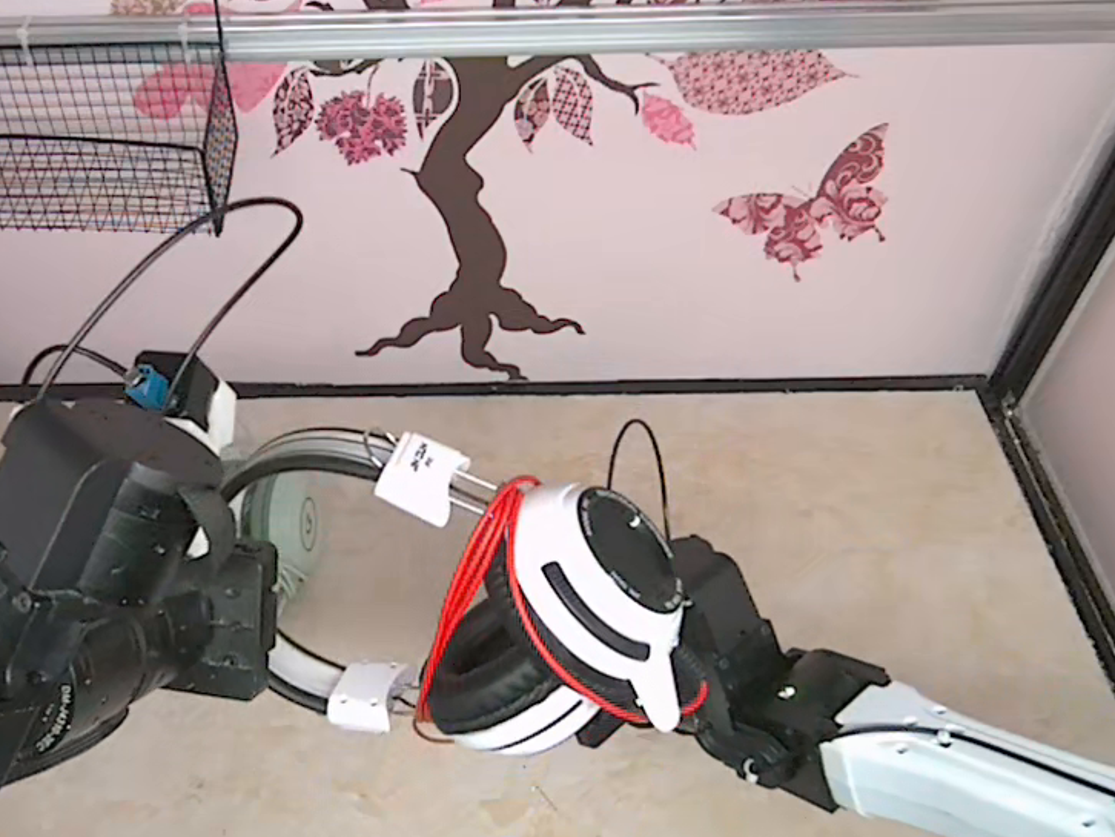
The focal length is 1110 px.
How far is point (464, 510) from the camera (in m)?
0.487
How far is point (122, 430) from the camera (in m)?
0.383
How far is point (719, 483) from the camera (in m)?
1.163
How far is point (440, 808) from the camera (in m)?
0.924
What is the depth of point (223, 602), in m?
0.481
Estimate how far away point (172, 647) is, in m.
0.450
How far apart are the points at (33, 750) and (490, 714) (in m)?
0.196
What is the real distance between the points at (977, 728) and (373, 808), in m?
0.511
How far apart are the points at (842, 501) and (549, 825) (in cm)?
47.8
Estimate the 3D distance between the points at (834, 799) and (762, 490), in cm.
57.8
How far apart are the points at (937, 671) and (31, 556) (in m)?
0.890
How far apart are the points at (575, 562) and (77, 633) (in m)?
0.203
